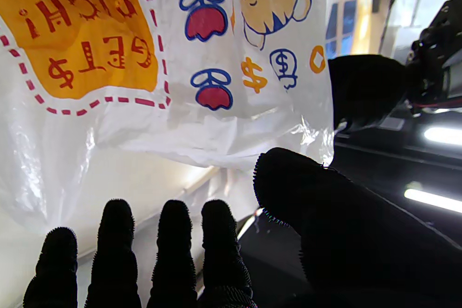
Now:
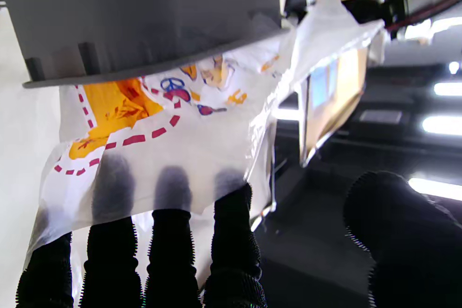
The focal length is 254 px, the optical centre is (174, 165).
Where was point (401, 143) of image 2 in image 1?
[401, 151]
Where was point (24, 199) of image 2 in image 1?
out of view
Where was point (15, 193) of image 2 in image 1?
out of view
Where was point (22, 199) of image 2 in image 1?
out of view
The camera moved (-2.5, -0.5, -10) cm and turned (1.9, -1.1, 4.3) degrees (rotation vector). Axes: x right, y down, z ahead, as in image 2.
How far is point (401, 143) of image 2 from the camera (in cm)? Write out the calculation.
Same point in image 1: (401, 151)
Lens distortion: small
Corrected for the turn = (401, 151) rotated by (-1.9, 1.1, -4.3) degrees = (408, 142)
Shift in x = 408 - 401 = 7 px, too small to triangulate
Estimated depth ~ 285.7 cm
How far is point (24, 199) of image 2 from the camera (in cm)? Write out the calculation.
Same point in image 1: out of view, so can't triangulate
Estimated depth ~ 42.3 cm
